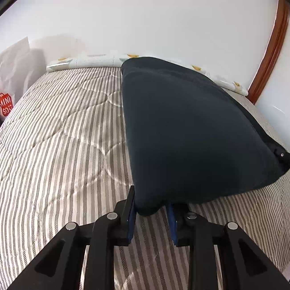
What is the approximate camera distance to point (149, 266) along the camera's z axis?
93mm

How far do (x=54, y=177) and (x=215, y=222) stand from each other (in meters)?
0.205

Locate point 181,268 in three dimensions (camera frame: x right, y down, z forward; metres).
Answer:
(0.035, 0.123, 0.093)

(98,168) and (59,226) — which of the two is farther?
(98,168)

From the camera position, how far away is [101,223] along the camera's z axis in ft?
0.216

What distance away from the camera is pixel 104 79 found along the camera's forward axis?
0.330 metres

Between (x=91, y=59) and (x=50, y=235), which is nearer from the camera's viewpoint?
(x=50, y=235)

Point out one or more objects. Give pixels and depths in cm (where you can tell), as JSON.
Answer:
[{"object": "dark navy garment", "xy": [187, 125]}, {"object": "striped bed", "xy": [53, 145], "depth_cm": 16.9}]

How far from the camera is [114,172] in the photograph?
0.524 ft

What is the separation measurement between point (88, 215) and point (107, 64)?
439 mm

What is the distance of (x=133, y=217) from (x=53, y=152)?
0.150m

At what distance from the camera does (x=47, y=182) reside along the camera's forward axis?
0.434 ft

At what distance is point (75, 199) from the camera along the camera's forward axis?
0.129 meters

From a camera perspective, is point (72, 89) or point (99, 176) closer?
point (99, 176)

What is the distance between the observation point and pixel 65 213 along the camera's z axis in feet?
0.374

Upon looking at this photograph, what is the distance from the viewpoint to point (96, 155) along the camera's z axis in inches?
6.76

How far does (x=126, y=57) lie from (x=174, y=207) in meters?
0.469

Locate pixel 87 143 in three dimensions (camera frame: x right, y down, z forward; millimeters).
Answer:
(-81, -3, 182)
